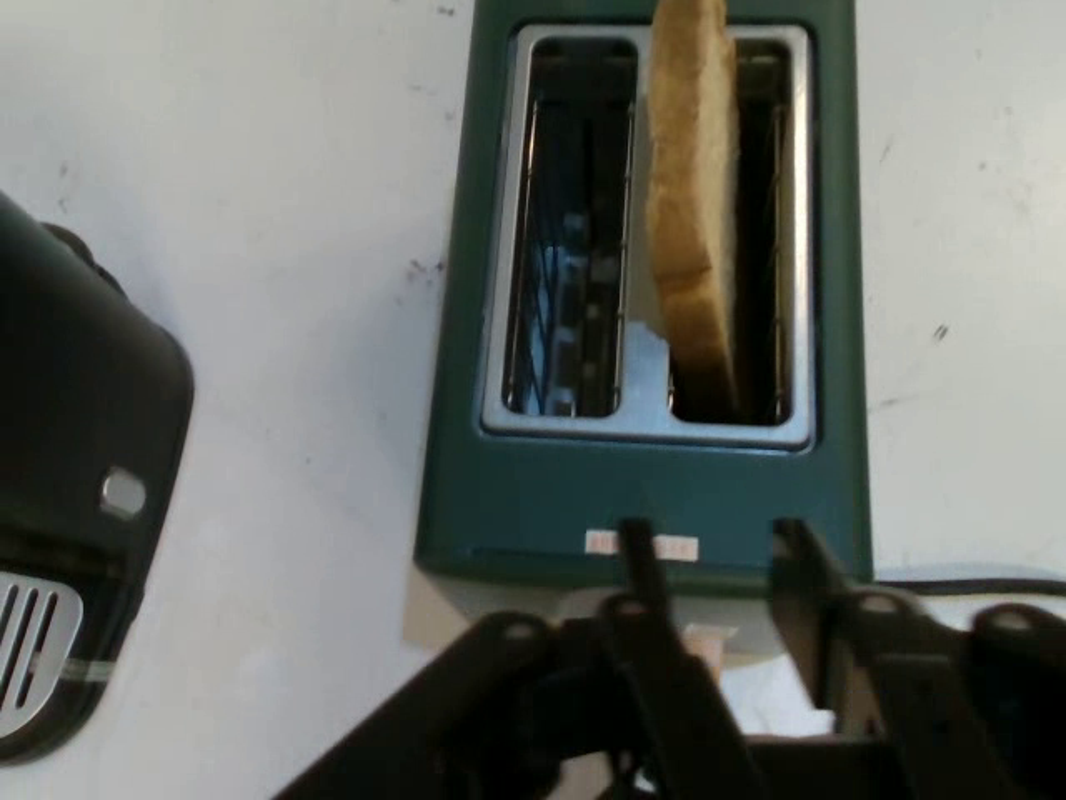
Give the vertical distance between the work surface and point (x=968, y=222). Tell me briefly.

Its height is 0.000 meters.

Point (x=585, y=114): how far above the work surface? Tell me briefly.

It's 0.124 meters up.

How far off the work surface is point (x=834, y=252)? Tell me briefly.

It's 0.156 meters up.

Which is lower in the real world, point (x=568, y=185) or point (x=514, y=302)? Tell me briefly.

Point (x=568, y=185) is lower.

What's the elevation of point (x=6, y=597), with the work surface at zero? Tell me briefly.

Its height is 0.028 meters.

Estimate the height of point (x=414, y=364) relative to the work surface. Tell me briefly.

Its height is 0.000 meters.

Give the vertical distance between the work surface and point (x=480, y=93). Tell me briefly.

It's 0.154 meters up.

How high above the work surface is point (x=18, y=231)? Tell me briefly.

It's 0.133 meters up.

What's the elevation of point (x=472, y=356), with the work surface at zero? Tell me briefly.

It's 0.157 meters up.

